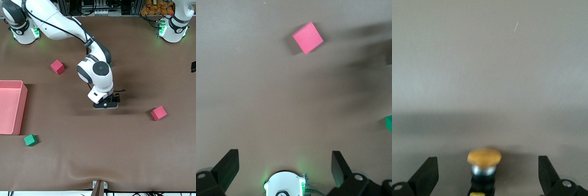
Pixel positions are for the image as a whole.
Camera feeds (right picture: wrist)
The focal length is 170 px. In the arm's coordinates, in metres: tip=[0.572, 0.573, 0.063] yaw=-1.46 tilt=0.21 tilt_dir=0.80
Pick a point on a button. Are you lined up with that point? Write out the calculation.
Button: at (484, 167)
Going straight down, the gripper lands at: (497, 144)
Gap right in the image ≈ -0.010 m
Gap up in the image ≈ -0.018 m
Image right, in the arm's axes = (cos(yaw), sin(yaw)) = (cos(-1.46), sin(-1.46)) = (0.111, -0.994)
Image up, in the arm's axes = (-sin(yaw), cos(yaw)) = (0.994, 0.111)
Move = gap right · image right + gap up · image up = -0.010 · (0.111, -0.994) + (-0.018) · (0.994, 0.111) = (-0.019, 0.008) m
Goal = tip + move = (0.572, 0.573) + (-0.019, 0.008) = (0.553, 0.581) m
Distance to move = √((-0.019)² + 0.008²) = 0.021 m
Lined up (within 0.02 m)? 0.021 ≥ 0.02, so no
